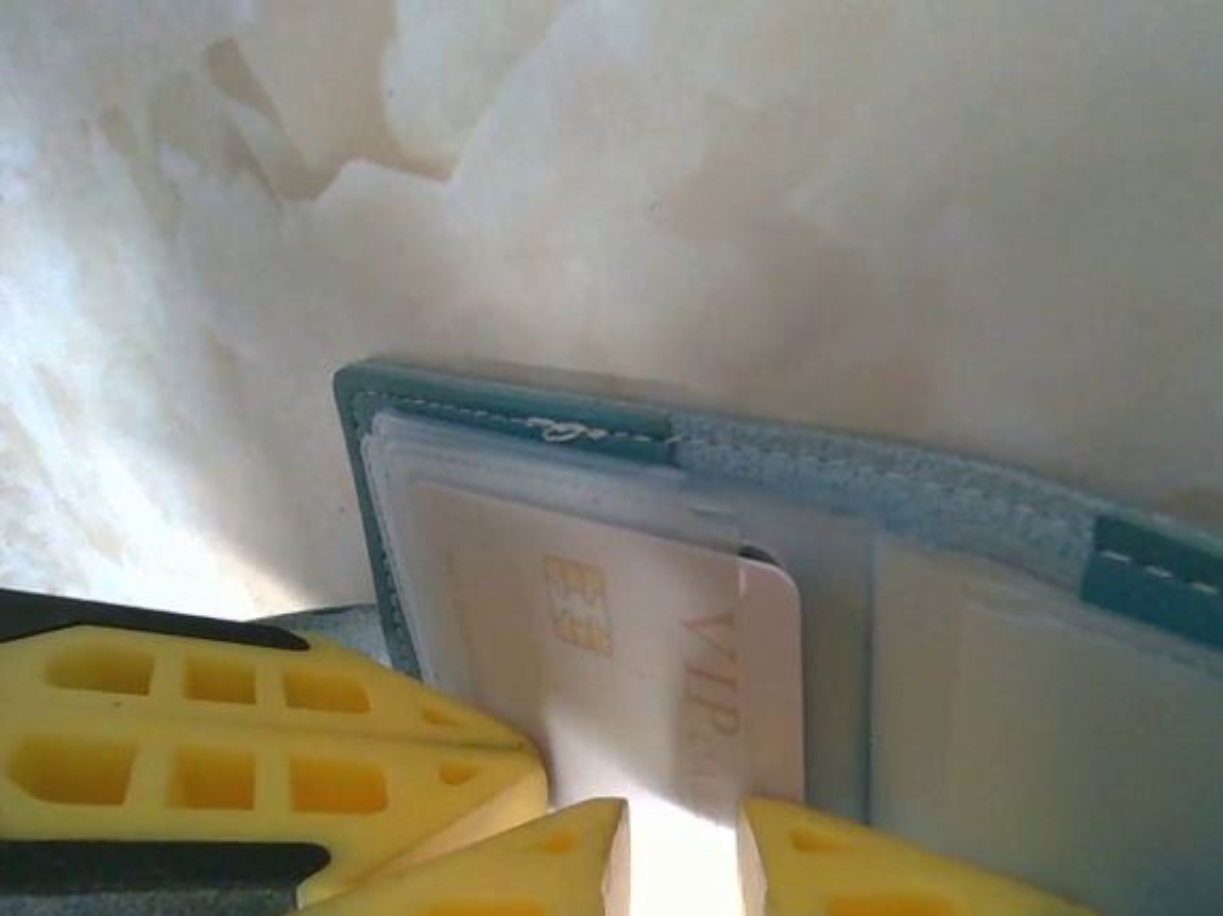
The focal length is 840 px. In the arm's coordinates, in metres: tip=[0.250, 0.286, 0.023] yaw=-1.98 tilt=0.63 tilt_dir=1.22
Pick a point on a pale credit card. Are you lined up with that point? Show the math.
Pale credit card: pixel (638, 640)
Where the gripper would land, going straight down: (709, 813)
Offset right in the picture ≈ -0.010 m
Offset up in the picture ≈ 0.020 m
Picture right, in the arm's axes = (cos(yaw), sin(yaw)) = (cos(-1.98), sin(-1.98)) = (-0.398, -0.917)
Picture up, in the arm's axes = (-sin(yaw), cos(yaw)) = (0.917, -0.398)
Move = offset right * picture right + offset up * picture up = -0.010 * (-0.398, -0.917) + 0.020 * (0.917, -0.398) = (0.022, 0.001) m
Target = tip + move = (0.250, 0.286) + (0.022, 0.001) = (0.272, 0.287) m
Length of the move = sqrt(0.022^2 + 0.001^2) = 0.022 m
Lined up (within 0.02 m)? 0.022 >= 0.02, so no
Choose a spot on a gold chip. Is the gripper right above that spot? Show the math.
Gold chip: pixel (578, 601)
Where the gripper would land, going straight down: (709, 813)
Offset right in the picture ≈ -0.019 m
Offset up in the picture ≈ 0.021 m
Picture right, in the arm's axes = (cos(yaw), sin(yaw)) = (cos(-1.98), sin(-1.98)) = (-0.398, -0.917)
Picture up, in the arm's axes = (-sin(yaw), cos(yaw)) = (0.917, -0.398)
Move = offset right * picture right + offset up * picture up = -0.019 * (-0.398, -0.917) + 0.021 * (0.917, -0.398) = (0.027, 0.009) m
Target = tip + move = (0.250, 0.286) + (0.027, 0.009) = (0.277, 0.295) m
Length of the move = sqrt(0.027^2 + 0.009^2) = 0.028 m
Lined up (within 0.02 m)? 0.028 >= 0.02, so no
